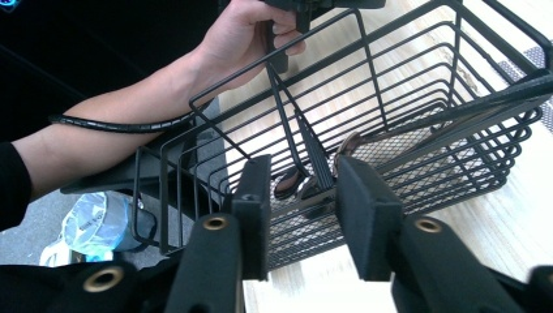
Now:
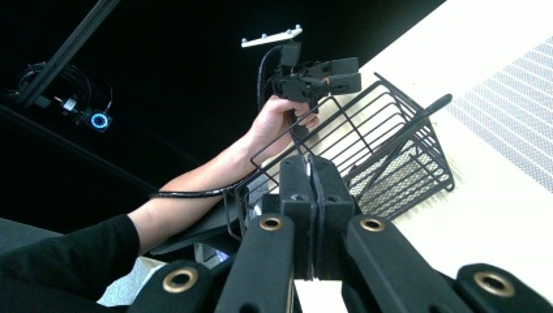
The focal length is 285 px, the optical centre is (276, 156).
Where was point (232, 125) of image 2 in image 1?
[195, 35]
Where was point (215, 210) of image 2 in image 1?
[146, 152]
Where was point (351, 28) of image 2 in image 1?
out of view
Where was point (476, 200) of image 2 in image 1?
[525, 219]
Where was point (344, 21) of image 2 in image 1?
out of view
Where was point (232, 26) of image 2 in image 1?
out of view
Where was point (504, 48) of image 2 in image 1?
out of view
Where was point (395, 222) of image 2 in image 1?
hidden
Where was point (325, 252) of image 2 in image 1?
on the gripper
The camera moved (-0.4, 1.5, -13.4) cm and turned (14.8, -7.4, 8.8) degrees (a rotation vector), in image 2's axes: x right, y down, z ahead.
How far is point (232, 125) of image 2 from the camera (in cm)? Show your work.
Same point in image 1: (195, 35)
Lens distortion: small
With the camera's turn undone = (195, 35) rotated by (-14.8, 7.4, -8.8) degrees = (227, 126)
Shift in x = 227 − 232 = -5 px, too small to triangulate
Depth by eye ≈ 132.5 cm
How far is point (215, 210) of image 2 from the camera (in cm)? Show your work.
Same point in image 1: (146, 152)
Lens distortion: small
With the camera's turn undone = (146, 152) rotated by (-14.8, 7.4, -8.8) degrees = (191, 242)
Shift in y = 242 − 210 = 32 px
Pixels from centre = 242 − 156 = 86 px
Depth = (focal length × move down − pixels from centre × move ahead) / shift = (285 × 1.5 − 86 × (-13.4)) / 32 = (427.5 − (-1152.4)) / 32 = 1579.9 / 32 = 49.4 cm
